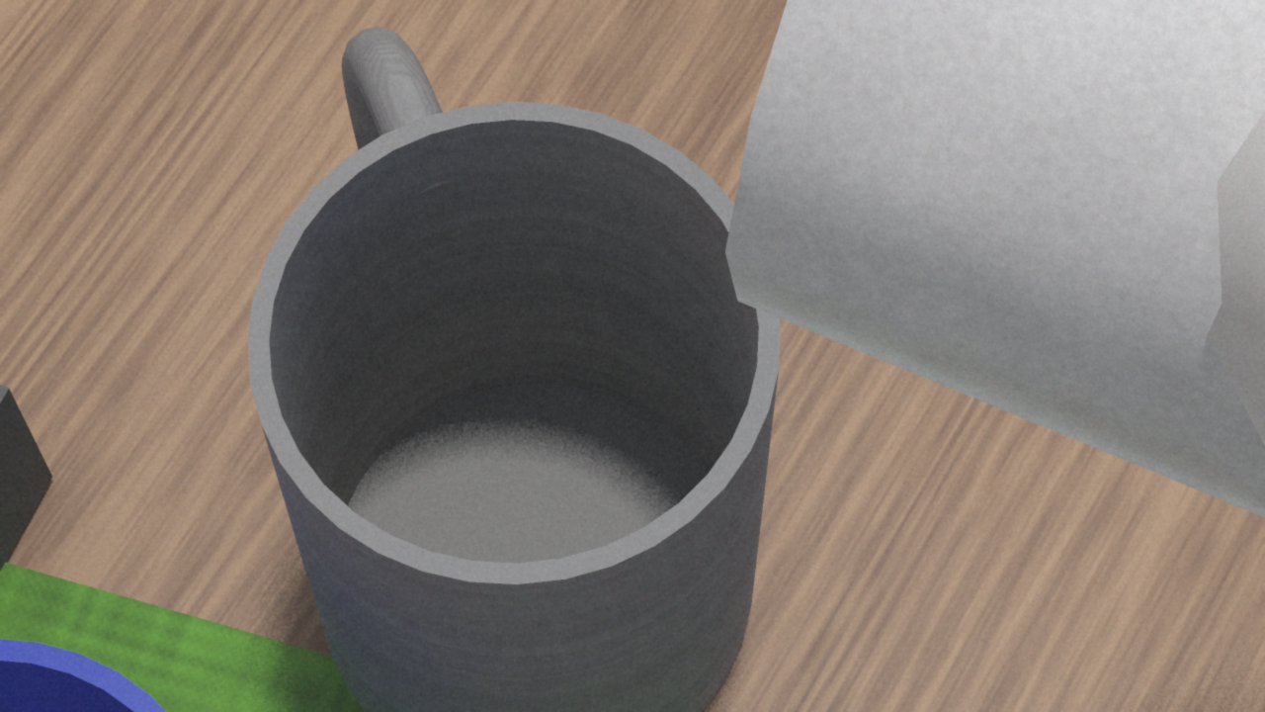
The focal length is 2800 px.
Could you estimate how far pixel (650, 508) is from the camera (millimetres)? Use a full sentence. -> The photo places pixel (650, 508) at a depth of 474mm.
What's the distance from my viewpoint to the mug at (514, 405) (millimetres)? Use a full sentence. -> The mug at (514, 405) has a depth from the camera of 482mm.
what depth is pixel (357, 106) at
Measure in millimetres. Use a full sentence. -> From where the picture was taken, pixel (357, 106) is about 448mm away.
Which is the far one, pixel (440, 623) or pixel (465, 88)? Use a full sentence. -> Of pixel (440, 623) and pixel (465, 88), the one farther from the camera is pixel (465, 88).
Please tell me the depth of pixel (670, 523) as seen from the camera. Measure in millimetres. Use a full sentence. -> Pixel (670, 523) has a depth from the camera of 375mm.
